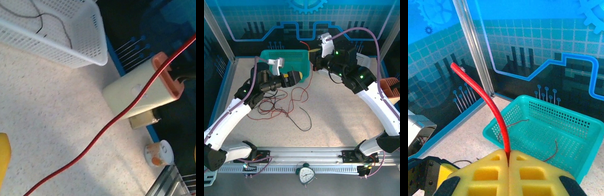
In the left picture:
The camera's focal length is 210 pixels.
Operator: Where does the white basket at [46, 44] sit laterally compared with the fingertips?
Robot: Left by 127 mm
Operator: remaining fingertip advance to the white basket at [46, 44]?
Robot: Roughly 374 mm
